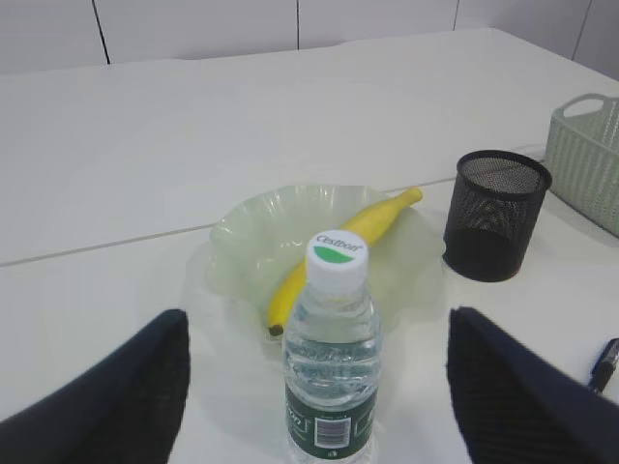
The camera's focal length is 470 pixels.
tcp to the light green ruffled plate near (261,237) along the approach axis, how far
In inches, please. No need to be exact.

13

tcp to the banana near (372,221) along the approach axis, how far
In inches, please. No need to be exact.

13

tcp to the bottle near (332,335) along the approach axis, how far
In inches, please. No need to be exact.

4

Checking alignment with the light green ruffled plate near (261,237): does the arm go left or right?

left

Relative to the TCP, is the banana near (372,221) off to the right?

yes

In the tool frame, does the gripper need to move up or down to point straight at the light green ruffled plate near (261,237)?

down

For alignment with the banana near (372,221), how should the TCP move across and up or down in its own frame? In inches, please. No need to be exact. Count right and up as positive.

[2, -4]

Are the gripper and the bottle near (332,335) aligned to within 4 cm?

no

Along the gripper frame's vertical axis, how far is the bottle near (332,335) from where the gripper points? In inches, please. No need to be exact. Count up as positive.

-3

